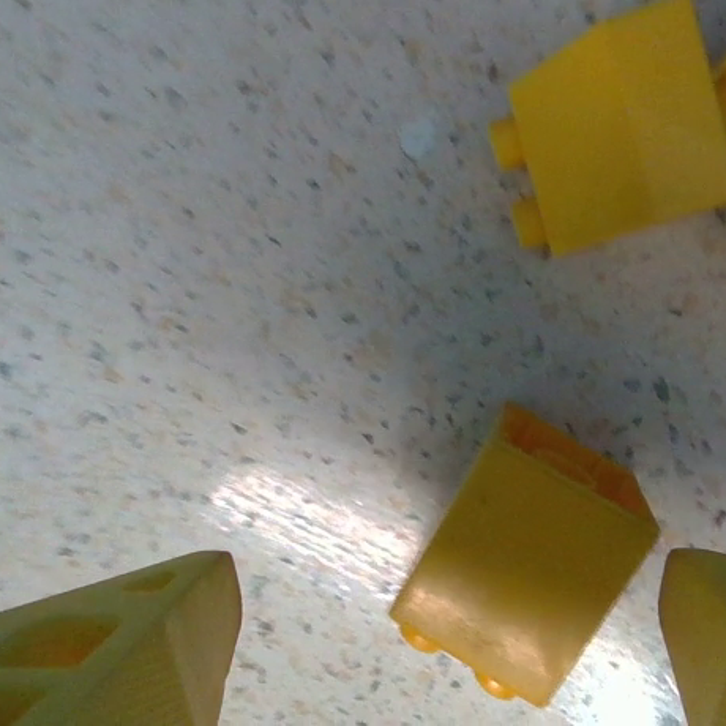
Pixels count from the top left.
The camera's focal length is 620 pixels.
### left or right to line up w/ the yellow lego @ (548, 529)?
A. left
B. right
B

